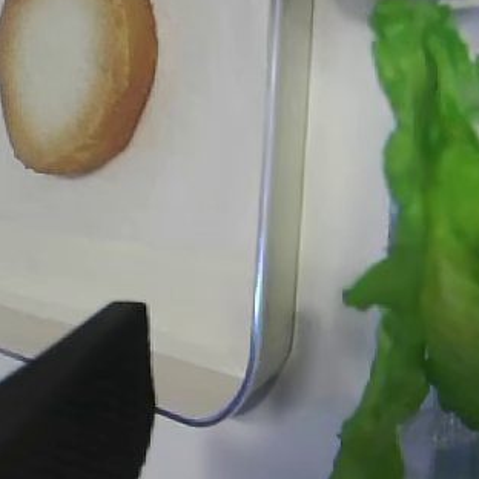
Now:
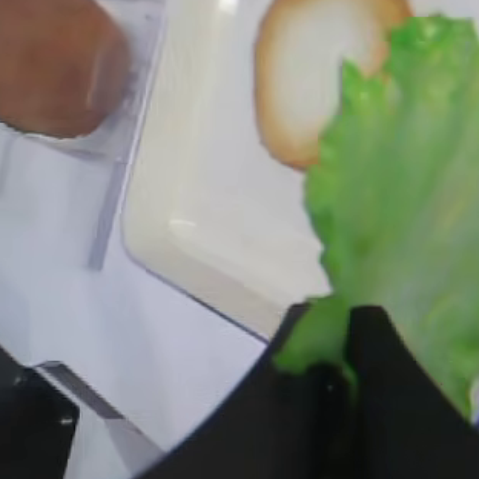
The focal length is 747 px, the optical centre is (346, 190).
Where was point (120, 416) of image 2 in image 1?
out of view
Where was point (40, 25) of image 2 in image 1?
out of view
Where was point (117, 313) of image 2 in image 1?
out of view
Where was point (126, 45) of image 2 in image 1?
out of view
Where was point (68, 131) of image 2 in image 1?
out of view
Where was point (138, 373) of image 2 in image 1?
out of view
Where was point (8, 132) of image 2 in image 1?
out of view
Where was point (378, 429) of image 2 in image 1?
on the gripper
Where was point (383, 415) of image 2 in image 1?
on the gripper
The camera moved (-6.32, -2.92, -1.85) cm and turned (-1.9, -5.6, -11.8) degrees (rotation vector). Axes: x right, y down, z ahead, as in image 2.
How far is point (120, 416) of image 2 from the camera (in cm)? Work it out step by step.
In image 1: out of view, so can't triangulate
Estimated depth ≈ 45.0 cm
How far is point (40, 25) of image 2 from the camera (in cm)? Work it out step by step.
In image 1: out of view, so can't triangulate
Estimated depth ≈ 43.5 cm
